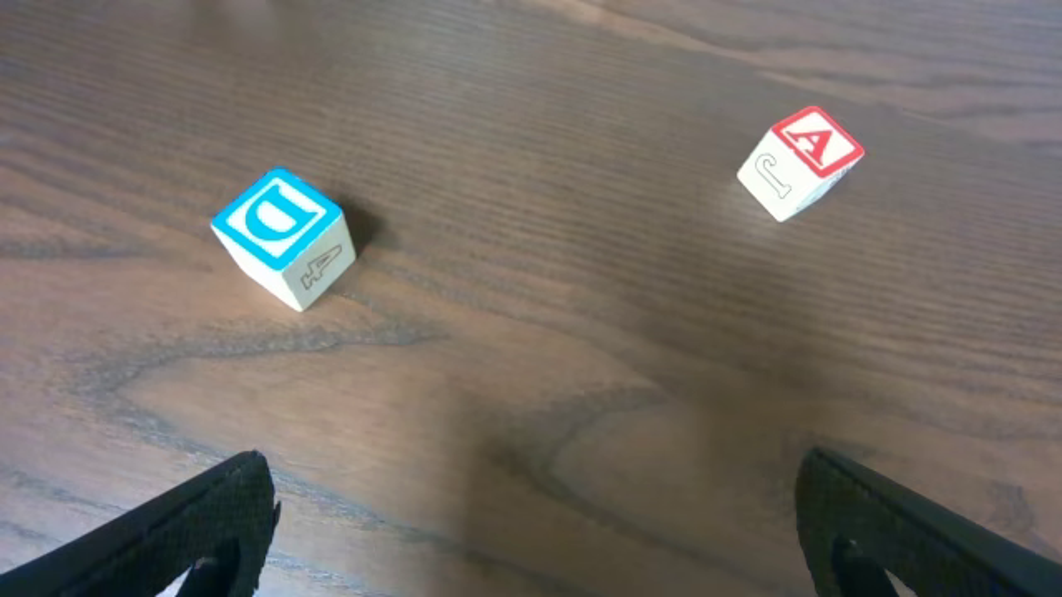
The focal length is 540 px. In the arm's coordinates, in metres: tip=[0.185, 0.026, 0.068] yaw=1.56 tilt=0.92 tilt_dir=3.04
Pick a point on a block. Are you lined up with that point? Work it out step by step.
Block: pixel (805, 155)
Where the gripper would land, going straight down: (496, 529)
Error right in the picture ~ 0.114 m
Error up in the picture ~ 0.133 m
Picture right, in the arm's axes = (cos(yaw), sin(yaw)) = (cos(1.56), sin(1.56)) = (0.011, 1.000)
Picture up, in the arm's axes = (-sin(yaw), cos(yaw)) = (-1.000, 0.011)
Move = error right * picture right + error up * picture up = 0.114 * (0.011, 1.000) + 0.133 * (-1.000, 0.011) = (-0.132, 0.115) m
Target = tip + move = (0.185, 0.026) + (-0.132, 0.115) = (0.053, 0.141) m
Length of the move = sqrt((-0.132)**2 + 0.115**2) = 0.175 m
Lined up (within 0.02 m)? 0.175 >= 0.02, so no
